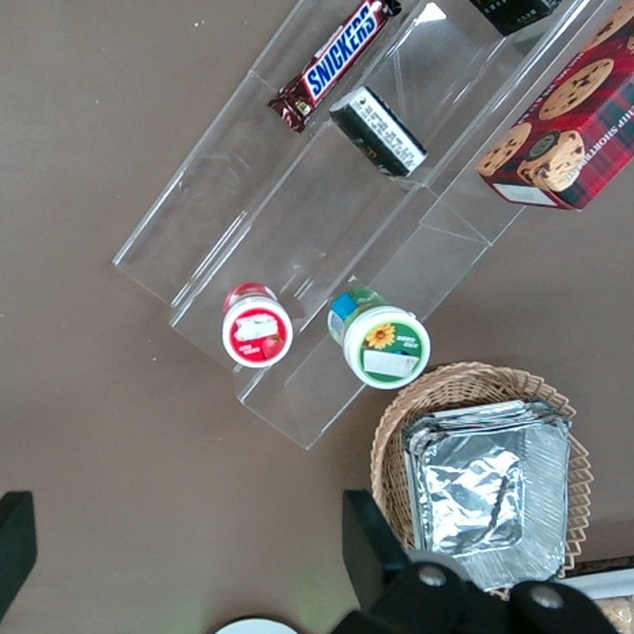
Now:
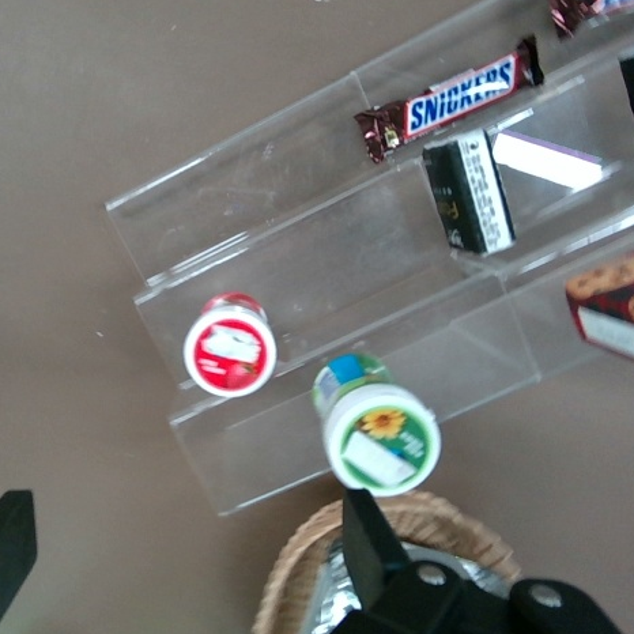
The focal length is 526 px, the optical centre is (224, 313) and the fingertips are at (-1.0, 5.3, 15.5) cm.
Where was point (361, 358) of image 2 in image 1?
[352, 293]
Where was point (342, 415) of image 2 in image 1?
[351, 344]
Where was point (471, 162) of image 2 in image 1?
[366, 113]
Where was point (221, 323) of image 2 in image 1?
[240, 316]
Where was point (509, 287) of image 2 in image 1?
[438, 190]
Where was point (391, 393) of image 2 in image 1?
[378, 313]
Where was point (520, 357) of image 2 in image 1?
[472, 234]
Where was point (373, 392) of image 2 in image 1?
[366, 318]
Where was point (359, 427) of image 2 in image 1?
[366, 346]
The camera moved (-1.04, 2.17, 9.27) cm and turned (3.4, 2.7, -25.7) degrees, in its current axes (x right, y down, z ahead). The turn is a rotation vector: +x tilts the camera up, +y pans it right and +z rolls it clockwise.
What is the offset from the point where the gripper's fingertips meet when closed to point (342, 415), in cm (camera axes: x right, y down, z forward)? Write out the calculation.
Match in image 1: (351, 344)
Lens distortion: small
Without the rotation = (351, 344) rotated by (-3.4, -2.7, 25.7) degrees = (294, 421)
Shift in x = 294 - 342 = -48 px
Pixels from centre = 294 - 224 = 70 px
Depth = (focal length * move right - pixels from centre * move ahead) / shift = (526 * (-1.04) - 70 * 9.27) / (-48) = (-547.04 - 648.9) / (-48) = -1195.94 / (-48) = 24.9 cm
Right of the camera = (x - centre x) * depth / focal length = (342 - 224) * 24.9 / 526 = 5.6 cm
Down from the camera = (y - centre y) * depth / focal length = (415 - 313) * 24.9 / 526 = 4.8 cm
From the fingertips = (right, down, depth) - fingertips = (5.6, 4.8, 24.9) - (-1.0, 5.3, 15.5) = (6.6, -0.5, 9.4) cm
Between the fingers? no
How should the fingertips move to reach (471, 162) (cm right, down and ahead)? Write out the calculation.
Match in image 1: (366, 113)
Lens distortion: small
Without the rotation = (366, 113) rotated by (-3.4, -2.7, 25.7) degrees = (402, 222)
Shift in x = 402 - 471 = -69 px
Pixels from centre = 402 - 224 = 178 px
Depth = (focal length * move right - pixels from centre * move ahead) / shift = (526 * (-1.04) - 178 * 9.27) / (-69) = (-547.04 - 1650.06) / (-69) = -2197.1 / (-69) = 31.8 cm
Right of the camera ≈ 15.1 cm
Down from the camera ≈ -9.3 cm
From the fingertips = (right, down, depth) - fingertips = (15.1, -9.3, 31.8) - (-1.0, 5.3, 15.5) = (16.1, -14.6, 16.3) cm
Between the fingers? no
